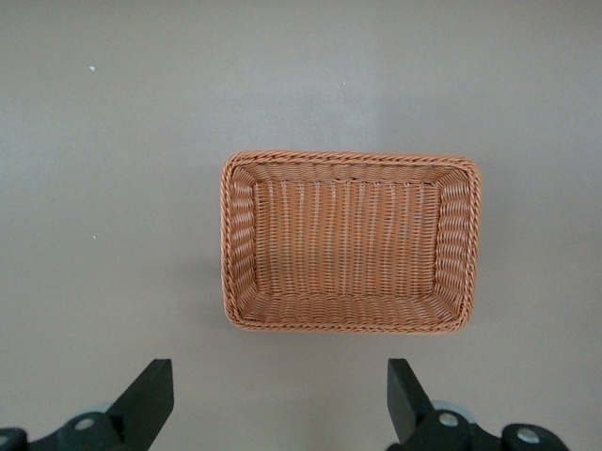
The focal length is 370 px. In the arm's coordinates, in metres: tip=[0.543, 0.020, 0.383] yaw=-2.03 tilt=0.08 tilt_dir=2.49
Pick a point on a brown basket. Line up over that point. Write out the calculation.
Brown basket: at (348, 241)
Going straight down, the gripper lands at: (300, 229)
Gap right in the image ≈ 0.070 m
Gap up in the image ≈ -0.020 m
Image right, in the arm's axes = (cos(yaw), sin(yaw)) = (cos(-2.03), sin(-2.03)) = (-0.443, -0.896)
Image up, in the arm's axes = (-sin(yaw), cos(yaw)) = (0.896, -0.443)
Move = gap right * image right + gap up * image up = 0.070 * (-0.443, -0.896) + (-0.020) * (0.896, -0.443) = (-0.049, -0.054) m
New position = tip + move = (0.543, 0.020) + (-0.049, -0.054) = (0.494, -0.034) m
Distance to move = sqrt((-0.049)^2 + (-0.054)^2) = 0.073 m
Lined up before moving (within 0.02 m)? 0.073 >= 0.02, so no
